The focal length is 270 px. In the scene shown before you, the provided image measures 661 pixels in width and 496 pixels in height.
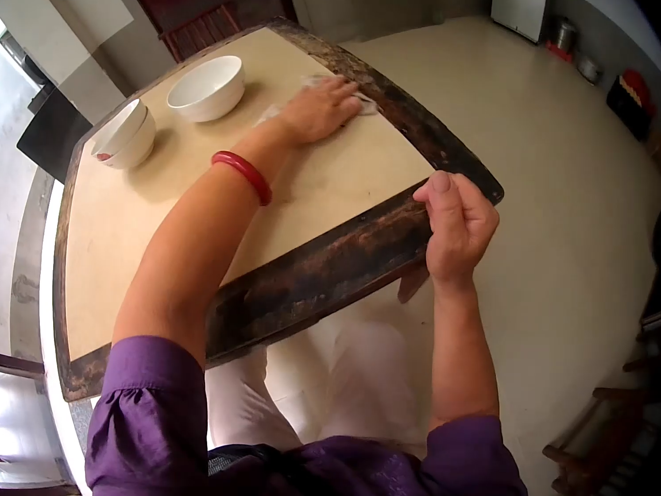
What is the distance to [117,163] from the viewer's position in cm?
32.1

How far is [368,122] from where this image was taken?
1.073 ft

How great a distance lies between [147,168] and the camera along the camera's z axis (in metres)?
0.382

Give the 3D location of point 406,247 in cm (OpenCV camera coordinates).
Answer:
(7.5, -0.1, 26.1)

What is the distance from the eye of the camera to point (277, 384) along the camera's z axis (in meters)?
0.852

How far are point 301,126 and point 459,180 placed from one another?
0.176 metres

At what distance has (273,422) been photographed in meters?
0.455

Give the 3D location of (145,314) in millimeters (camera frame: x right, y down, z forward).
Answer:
(-124, 47, 150)

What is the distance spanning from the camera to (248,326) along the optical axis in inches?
10.00

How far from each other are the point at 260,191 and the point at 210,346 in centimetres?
16.7

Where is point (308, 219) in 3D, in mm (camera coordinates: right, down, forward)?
(-23, -29, 285)

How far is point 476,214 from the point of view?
185 millimetres

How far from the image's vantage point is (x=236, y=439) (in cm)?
39.9

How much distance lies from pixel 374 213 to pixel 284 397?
31.31 inches

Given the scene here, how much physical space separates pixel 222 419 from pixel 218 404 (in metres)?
0.032

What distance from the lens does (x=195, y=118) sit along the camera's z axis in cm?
33.7

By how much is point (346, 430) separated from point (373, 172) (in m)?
0.433
